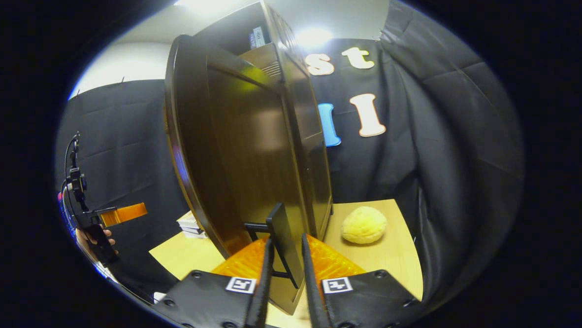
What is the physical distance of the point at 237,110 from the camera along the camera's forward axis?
150 mm

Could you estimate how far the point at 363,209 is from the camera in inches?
20.93

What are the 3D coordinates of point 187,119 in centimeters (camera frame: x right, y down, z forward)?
(-6.8, -3.5, 8.5)

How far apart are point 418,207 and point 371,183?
384 mm

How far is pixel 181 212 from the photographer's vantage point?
111.1 centimetres

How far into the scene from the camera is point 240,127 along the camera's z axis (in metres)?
0.153

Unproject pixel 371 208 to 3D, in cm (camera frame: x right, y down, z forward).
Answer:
(31.0, 19.3, 53.3)

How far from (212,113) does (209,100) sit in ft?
0.042

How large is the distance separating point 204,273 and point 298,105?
1.255 ft

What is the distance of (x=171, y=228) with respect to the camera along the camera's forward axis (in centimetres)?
98.7

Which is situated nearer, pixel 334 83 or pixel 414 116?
pixel 414 116

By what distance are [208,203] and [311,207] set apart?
1.029 feet

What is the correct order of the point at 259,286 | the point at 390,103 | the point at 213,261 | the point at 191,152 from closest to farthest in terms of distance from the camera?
the point at 259,286 → the point at 191,152 → the point at 213,261 → the point at 390,103

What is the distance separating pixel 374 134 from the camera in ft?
2.885

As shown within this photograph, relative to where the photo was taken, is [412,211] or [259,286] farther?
[412,211]

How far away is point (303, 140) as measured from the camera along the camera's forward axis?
0.360 metres

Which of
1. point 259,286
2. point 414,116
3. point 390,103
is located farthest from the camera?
point 390,103

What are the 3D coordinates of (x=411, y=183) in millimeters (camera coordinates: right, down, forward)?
(771, 133, 786)

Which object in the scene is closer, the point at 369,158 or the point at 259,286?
the point at 259,286

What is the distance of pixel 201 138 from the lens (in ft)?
0.320

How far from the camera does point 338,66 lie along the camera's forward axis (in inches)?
33.74

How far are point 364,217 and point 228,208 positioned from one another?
51.1 centimetres

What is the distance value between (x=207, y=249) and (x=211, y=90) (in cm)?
78.3
